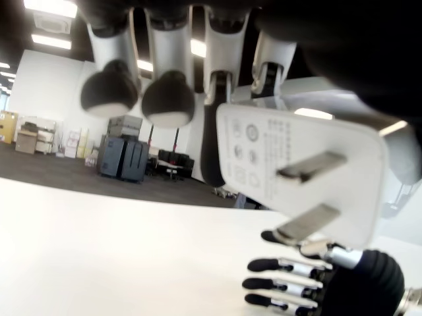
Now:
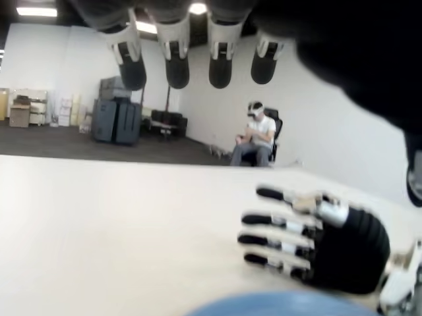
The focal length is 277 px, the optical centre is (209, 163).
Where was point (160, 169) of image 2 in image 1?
[162, 207]
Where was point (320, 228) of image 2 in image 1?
[329, 269]
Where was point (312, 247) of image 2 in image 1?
[321, 289]
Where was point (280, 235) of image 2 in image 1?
[286, 277]
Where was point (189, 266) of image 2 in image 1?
[185, 307]
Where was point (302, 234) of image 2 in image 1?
[310, 277]
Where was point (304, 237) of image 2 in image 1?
[312, 280]
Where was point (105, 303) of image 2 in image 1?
out of view
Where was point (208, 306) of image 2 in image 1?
out of view
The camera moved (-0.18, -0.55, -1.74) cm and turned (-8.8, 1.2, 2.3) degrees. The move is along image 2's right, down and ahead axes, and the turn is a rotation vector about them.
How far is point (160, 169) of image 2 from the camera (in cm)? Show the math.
Same point in image 1: (162, 207)
Lens distortion: small
With the camera's turn undone = (162, 207) rotated by (8.8, -1.2, -2.3) degrees = (158, 166)
Parallax in y = 166 − 169 = -3 px, too small to triangulate
Estimated depth ≈ 60.1 cm
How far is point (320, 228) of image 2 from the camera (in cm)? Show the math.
Same point in image 1: (329, 269)
Lens distortion: too large to triangulate
Estimated depth ≈ 23.3 cm
